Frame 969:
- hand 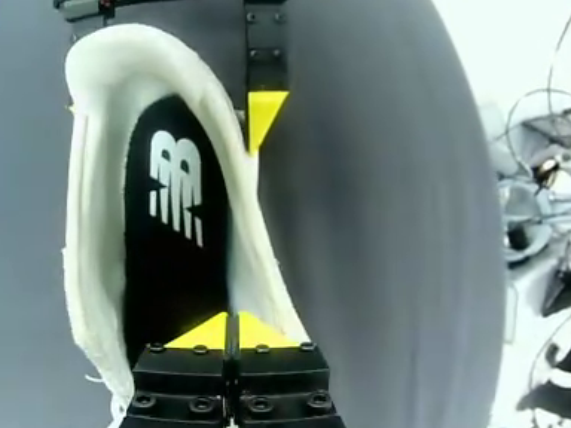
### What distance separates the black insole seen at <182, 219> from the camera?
6.1in

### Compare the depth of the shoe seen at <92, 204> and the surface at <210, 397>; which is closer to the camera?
the surface at <210, 397>

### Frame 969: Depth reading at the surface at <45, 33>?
6.6in

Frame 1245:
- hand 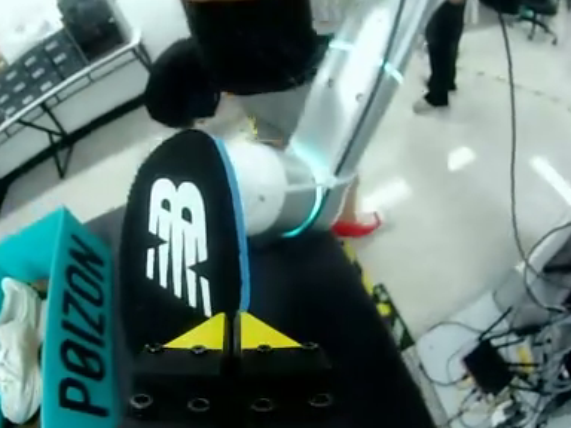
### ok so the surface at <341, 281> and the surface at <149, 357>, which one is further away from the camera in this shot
the surface at <341, 281>

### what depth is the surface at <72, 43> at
63.9in

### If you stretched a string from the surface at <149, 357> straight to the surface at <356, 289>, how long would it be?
16.0in

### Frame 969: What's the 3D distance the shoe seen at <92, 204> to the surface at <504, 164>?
12.1in

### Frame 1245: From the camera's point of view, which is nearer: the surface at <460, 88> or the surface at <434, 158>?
the surface at <434, 158>

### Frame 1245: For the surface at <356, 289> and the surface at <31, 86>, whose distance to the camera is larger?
the surface at <31, 86>

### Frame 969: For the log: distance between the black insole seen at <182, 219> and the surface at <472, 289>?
9.1in

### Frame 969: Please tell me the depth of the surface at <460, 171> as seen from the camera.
8.7in

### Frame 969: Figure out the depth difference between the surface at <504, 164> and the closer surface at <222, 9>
1.7in

